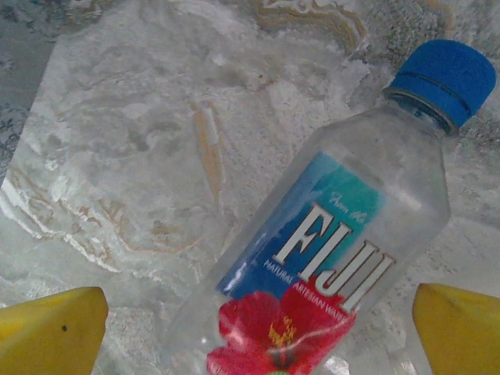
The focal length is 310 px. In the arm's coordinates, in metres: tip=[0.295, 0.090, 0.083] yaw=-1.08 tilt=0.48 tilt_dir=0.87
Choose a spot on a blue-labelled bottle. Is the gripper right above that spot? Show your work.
Blue-labelled bottle: pixel (360, 197)
Spot straight below the gripper: (264, 289)
Error right in the picture ≈ 0.031 m
Error up in the picture ≈ 0.032 m
Picture right, in the arm's axes = (cos(yaw), sin(yaw)) = (cos(-1.08), sin(-1.08)) = (0.471, -0.882)
Picture up, in the arm's axes = (-sin(yaw), cos(yaw)) = (0.882, 0.471)
Move = error right × picture right + error up × picture up = 0.031 × (0.471, -0.882) + 0.032 × (0.882, 0.471) = (0.043, -0.012) m
Goal = tip + move = (0.295, 0.090) + (0.043, -0.012) = (0.338, 0.078) m
Length of the move = √(0.043² + (-0.012)²) = 0.045 m
Lined up (within 0.02 m)? 0.045 ≥ 0.02, so no
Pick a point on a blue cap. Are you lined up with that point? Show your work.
Blue cap: pixel (445, 73)
Spot straight below the gripper: (264, 289)
Error right in the picture ≈ 0.059 m
Error up in the picture ≈ 0.073 m
Picture right, in the arm's axes = (cos(yaw), sin(yaw)) = (cos(-1.08), sin(-1.08)) = (0.471, -0.882)
Picture up, in the arm's axes = (-sin(yaw), cos(yaw)) = (0.882, 0.471)
Move = error right × picture right + error up × picture up = 0.059 × (0.471, -0.882) + 0.073 × (0.882, 0.471) = (0.092, -0.018) m
Goal = tip + move = (0.295, 0.090) + (0.092, -0.018) = (0.387, 0.072) m
Length of the move = √(0.092² + (-0.018)²) = 0.094 m
Lined up (within 0.02 m)? 0.094 ≥ 0.02, so no
